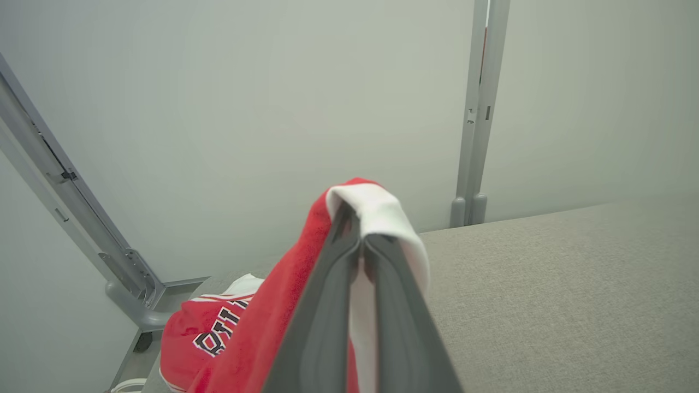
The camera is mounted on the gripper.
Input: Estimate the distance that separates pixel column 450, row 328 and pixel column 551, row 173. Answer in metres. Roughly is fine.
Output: 0.66 m
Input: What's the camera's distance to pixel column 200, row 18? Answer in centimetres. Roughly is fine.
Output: 52 cm
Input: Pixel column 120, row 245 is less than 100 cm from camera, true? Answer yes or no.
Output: Yes
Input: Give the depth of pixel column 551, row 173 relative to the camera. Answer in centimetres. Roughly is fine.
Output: 76 cm
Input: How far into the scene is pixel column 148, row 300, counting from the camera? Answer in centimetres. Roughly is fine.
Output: 77 cm
